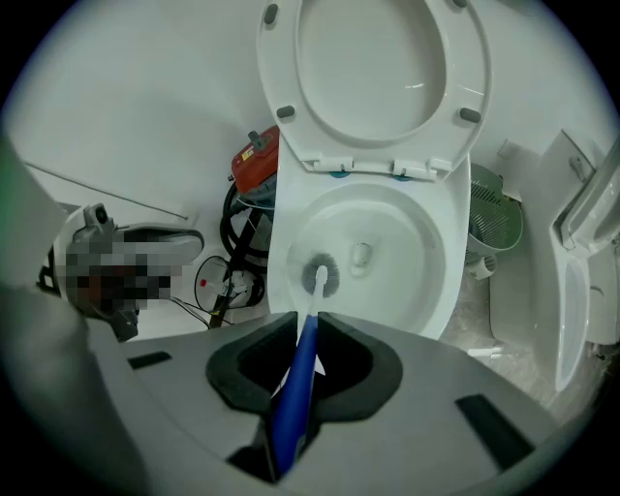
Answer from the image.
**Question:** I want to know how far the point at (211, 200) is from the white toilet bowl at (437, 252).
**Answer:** Close to 33.3 inches.

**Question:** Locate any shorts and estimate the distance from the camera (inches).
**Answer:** I can't tell, because I don't see any shorts.

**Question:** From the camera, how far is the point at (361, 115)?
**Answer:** The camera is 8.2 inches from the point at (361, 115).

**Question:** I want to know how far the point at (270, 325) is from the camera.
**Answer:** About 3.4 inches.

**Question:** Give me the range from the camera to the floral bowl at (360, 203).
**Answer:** There isn't a floral bowl in this view.

